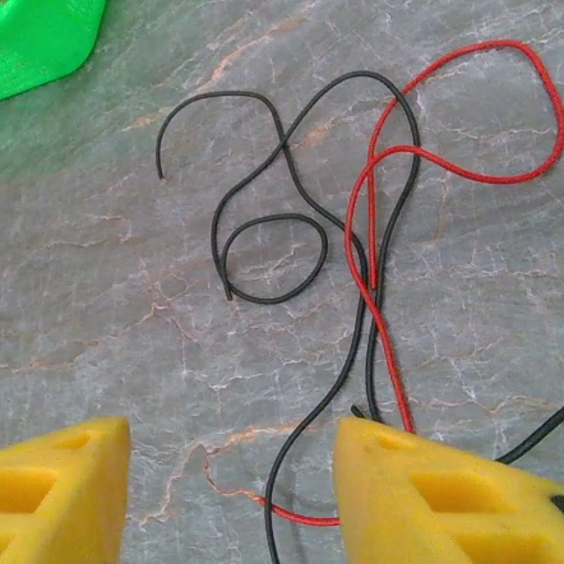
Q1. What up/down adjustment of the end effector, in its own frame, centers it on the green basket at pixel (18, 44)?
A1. 48 mm up

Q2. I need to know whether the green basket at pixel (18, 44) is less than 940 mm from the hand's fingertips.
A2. yep

